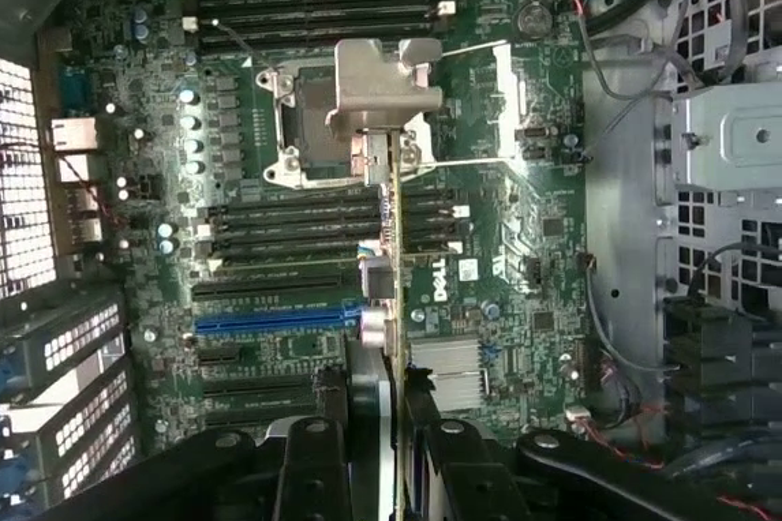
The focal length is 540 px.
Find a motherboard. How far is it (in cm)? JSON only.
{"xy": [240, 225], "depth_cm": 31.9}
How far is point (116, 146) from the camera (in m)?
0.32
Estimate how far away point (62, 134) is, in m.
0.29
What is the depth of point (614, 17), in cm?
33.0
